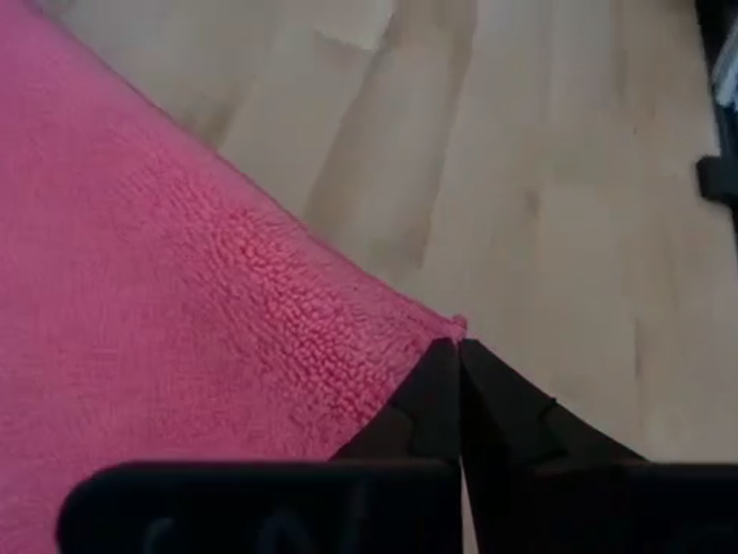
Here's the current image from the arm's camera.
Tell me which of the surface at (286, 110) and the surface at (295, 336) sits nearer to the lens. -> the surface at (295, 336)
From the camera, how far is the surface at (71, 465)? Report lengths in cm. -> 14 centimeters
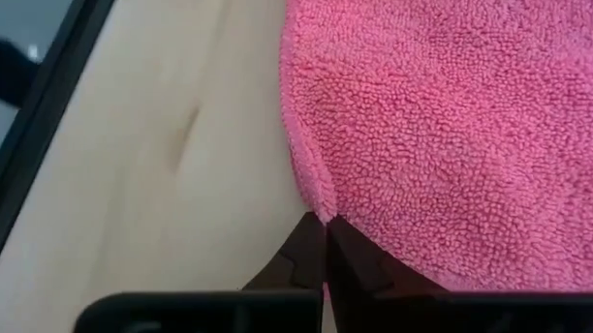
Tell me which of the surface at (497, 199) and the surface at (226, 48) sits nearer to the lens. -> the surface at (497, 199)
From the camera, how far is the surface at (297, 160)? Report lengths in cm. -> 11 centimeters
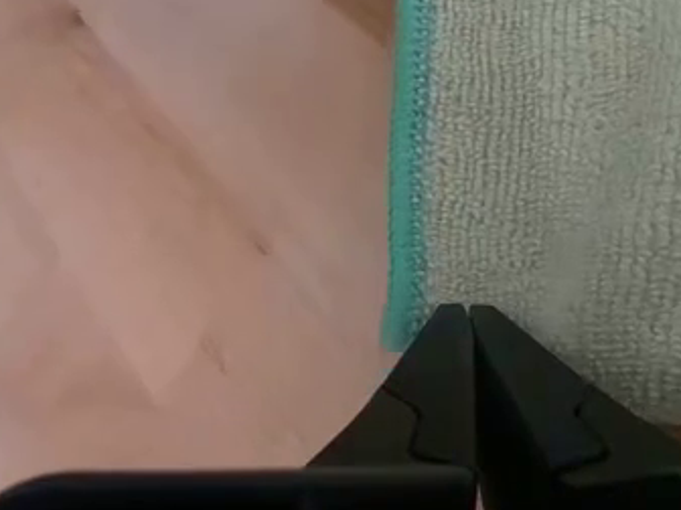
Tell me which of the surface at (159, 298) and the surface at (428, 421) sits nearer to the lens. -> the surface at (428, 421)
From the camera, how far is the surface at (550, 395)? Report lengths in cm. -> 7 centimeters
